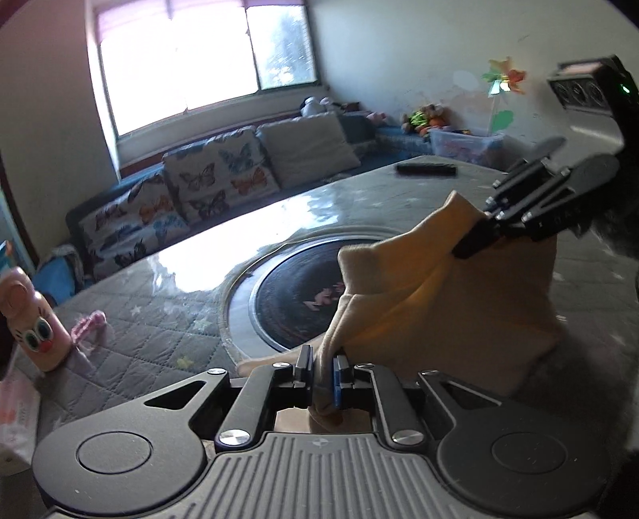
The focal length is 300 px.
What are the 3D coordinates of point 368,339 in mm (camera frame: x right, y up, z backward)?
(24, -30, -149)

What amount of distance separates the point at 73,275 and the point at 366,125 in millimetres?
2259

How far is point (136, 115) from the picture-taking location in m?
1.909

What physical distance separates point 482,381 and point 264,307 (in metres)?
0.251

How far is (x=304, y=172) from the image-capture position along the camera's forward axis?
1856mm

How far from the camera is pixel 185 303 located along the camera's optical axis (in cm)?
37.3

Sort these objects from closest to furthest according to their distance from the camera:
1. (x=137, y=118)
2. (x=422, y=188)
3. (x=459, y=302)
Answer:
1. (x=459, y=302)
2. (x=422, y=188)
3. (x=137, y=118)

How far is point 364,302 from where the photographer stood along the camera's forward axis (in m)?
0.147

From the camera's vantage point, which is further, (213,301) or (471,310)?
(213,301)

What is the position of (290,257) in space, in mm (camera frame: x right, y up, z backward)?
(-46, 34, -432)

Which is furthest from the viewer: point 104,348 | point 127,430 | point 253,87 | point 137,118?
point 253,87

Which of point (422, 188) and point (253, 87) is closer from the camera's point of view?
point (422, 188)

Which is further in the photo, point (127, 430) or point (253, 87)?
point (253, 87)

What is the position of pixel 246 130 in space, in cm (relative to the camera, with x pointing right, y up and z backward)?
(-47.5, 94.1, -165.7)

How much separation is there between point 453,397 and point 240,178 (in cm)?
181.7

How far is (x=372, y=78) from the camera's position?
6.845ft

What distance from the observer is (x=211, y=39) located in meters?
1.902

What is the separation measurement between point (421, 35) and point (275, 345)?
2.256m

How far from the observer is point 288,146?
1810mm

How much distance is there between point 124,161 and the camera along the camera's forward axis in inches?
74.36

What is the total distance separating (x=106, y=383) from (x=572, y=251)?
0.659 metres

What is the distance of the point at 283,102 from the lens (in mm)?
2451

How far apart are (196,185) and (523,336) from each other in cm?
176.9
